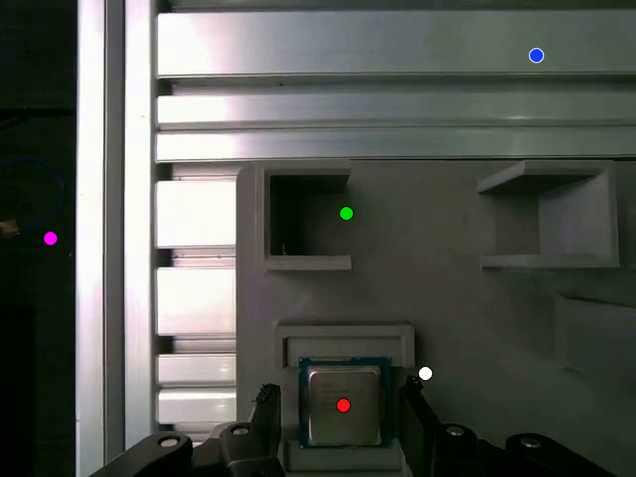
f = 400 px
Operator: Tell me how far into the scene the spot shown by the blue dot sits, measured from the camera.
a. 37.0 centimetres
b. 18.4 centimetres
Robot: b
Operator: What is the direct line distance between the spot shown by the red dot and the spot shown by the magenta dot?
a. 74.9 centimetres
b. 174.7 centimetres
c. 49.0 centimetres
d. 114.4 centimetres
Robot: d
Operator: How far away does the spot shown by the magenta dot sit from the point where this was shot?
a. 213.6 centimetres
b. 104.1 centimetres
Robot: b
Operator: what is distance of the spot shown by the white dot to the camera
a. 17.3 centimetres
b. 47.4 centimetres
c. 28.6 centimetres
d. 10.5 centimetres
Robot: a
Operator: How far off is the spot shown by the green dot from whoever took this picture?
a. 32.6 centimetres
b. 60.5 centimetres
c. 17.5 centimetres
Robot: c
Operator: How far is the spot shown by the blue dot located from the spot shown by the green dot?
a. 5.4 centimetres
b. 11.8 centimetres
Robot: b
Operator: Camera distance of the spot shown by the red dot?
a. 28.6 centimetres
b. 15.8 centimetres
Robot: b
